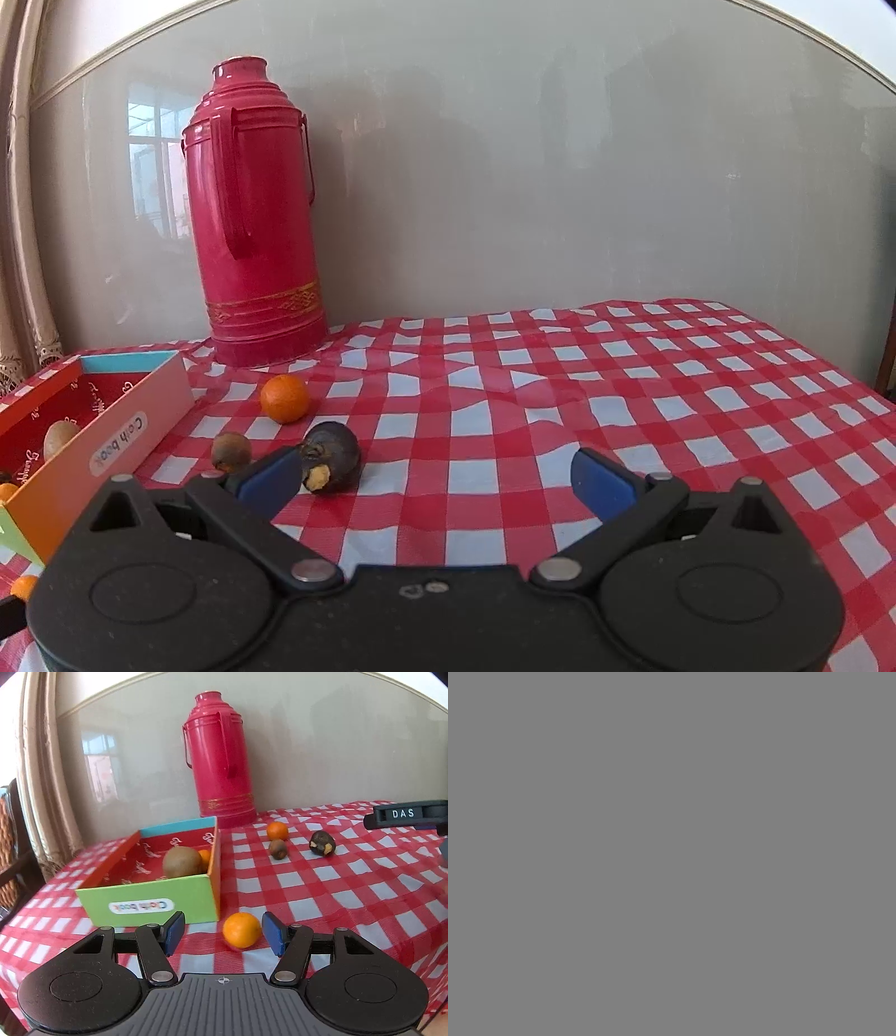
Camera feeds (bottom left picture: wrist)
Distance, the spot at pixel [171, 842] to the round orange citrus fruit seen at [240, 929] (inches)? 11.6in.
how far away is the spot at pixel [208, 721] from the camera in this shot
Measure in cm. 38.1cm.
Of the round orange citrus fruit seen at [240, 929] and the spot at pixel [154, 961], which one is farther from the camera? The round orange citrus fruit seen at [240, 929].
